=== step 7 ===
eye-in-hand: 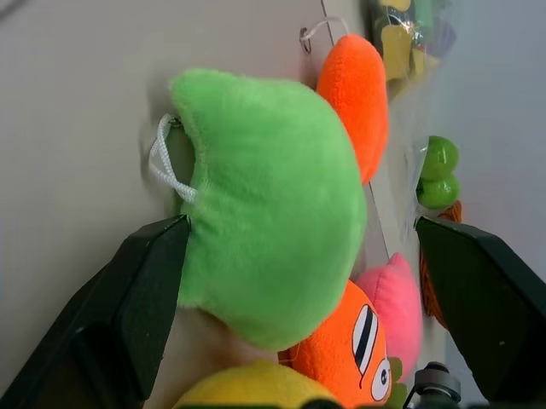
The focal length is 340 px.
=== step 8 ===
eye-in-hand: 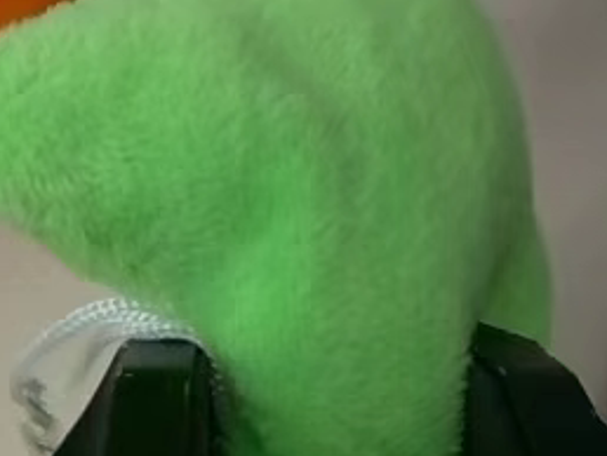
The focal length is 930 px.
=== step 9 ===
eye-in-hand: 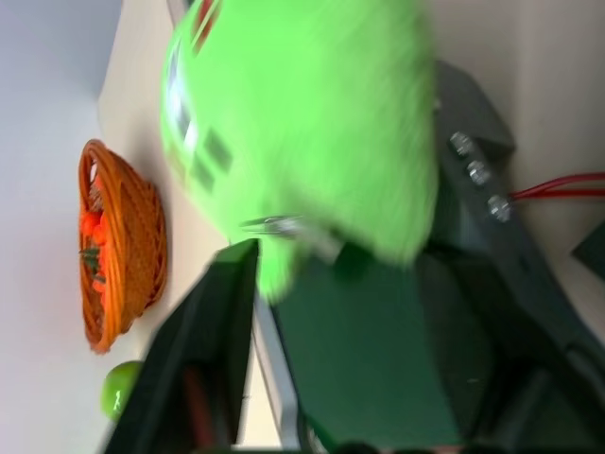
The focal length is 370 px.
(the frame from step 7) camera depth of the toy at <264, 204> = 10.5 cm
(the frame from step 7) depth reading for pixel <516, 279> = 6.5 cm
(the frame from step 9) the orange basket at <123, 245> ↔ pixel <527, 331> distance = 38.3 cm
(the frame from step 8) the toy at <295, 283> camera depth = 8.3 cm
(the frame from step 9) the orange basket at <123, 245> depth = 37.9 cm
